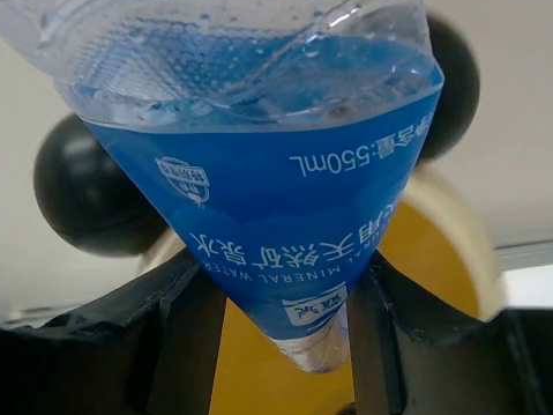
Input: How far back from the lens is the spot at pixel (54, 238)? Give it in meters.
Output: 0.66 m
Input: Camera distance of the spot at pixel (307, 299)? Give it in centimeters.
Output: 11 cm
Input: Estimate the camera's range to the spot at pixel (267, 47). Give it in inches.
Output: 3 in
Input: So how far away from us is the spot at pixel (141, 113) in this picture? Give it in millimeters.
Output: 82 mm
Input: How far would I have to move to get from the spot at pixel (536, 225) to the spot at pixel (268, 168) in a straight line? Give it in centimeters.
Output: 55 cm
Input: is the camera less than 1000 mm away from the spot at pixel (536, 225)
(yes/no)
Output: Yes
